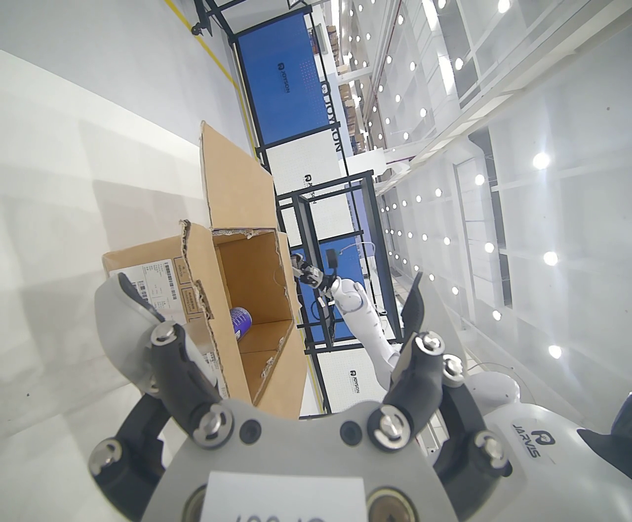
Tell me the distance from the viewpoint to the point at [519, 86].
3.34m

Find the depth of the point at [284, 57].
2.95m

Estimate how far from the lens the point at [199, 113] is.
1.96m

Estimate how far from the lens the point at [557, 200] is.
3.26m

